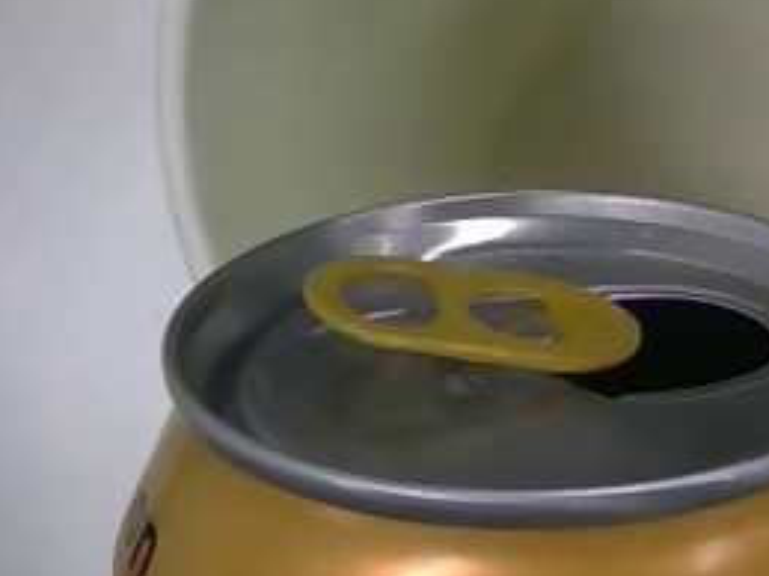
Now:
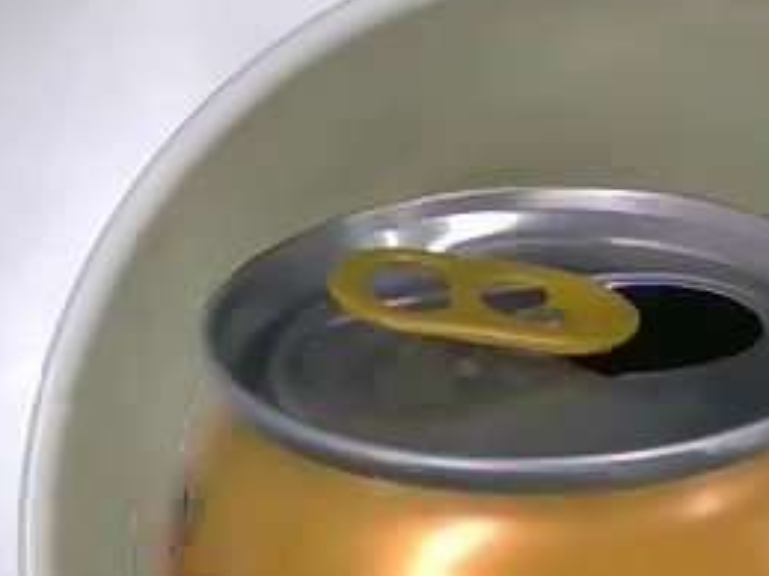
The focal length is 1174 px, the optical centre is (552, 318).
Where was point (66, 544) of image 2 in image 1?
[198, 133]
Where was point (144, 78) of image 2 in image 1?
out of view
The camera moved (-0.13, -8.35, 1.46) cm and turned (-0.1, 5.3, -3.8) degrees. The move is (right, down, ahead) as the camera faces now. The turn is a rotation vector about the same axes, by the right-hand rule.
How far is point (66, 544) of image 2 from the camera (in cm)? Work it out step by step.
In image 1: (198, 133)
Lens distortion: small
With the camera's turn undone = (198, 133) rotated by (0.1, -5.3, 3.8) degrees = (89, 97)
Shift in y = 97 − 544 = -447 px
Pixels from centre = 97 − 318 = -221 px
Depth = (focal length × move down − pixels from centre × move ahead) / shift = (1174 × (-8.35) − (-221) × 1.46) / (-447) = (-9802.9 − (-322.66)) / (-447) = -9480.24 / (-447) = 21.2 cm
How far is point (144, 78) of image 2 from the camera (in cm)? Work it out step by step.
In image 1: out of view, so can't triangulate
Estimated depth ≈ 43.6 cm
